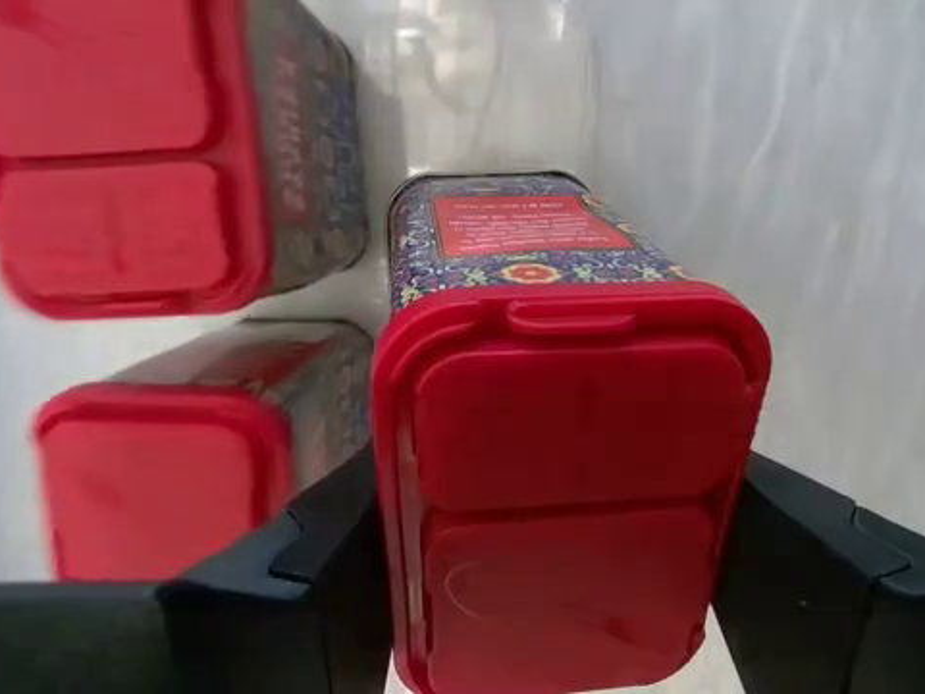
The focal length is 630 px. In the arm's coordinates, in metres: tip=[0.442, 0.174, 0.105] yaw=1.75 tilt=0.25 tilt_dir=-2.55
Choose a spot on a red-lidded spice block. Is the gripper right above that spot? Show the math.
Red-lidded spice block: at (569, 484)
Where the gripper would land: (544, 462)
Gap right in the image: about 0.003 m
Gap up in the image: about 0.008 m (measured parallel to the ground, though from here the point appears below the landing spot)
Image right, in the arm's axes = (cos(yaw), sin(yaw)) = (cos(1.75), sin(1.75)) = (-0.178, 0.984)
Image up, in the arm's axes = (-sin(yaw), cos(yaw)) = (-0.984, -0.178)
Move = gap right * image right + gap up * image up = 0.003 * (-0.178, 0.984) + 0.008 * (-0.984, -0.178) = (-0.008, 0.002) m
Target = tip + move = (0.442, 0.174) + (-0.008, 0.002) = (0.434, 0.176) m
Length of the move = sqrt((-0.008)^2 + 0.002^2) = 0.008 m
Lined up (within 0.02 m)? 0.008 < 0.02, so yes
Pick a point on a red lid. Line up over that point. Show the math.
Red lid: at (426, 581)
Where the gripper would land: (544, 462)
Gap right in the image: about -0.014 m
Gap up in the image: about -0.005 m
Image right, in the arm's axes = (cos(yaw), sin(yaw)) = (cos(1.75), sin(1.75)) = (-0.178, 0.984)
Image up, in the arm's axes = (-sin(yaw), cos(yaw)) = (-0.984, -0.178)
Move = gap right * image right + gap up * image up = -0.014 * (-0.178, 0.984) + (-0.005) * (-0.984, -0.178) = (0.007, -0.013) m
Target = tip + move = (0.442, 0.174) + (0.007, -0.013) = (0.449, 0.161) m
Length of the move = sqrt(0.007^2 + (-0.013)^2) = 0.015 m
Lined up before the move (within 0.02 m)? 0.015 < 0.02, so yes
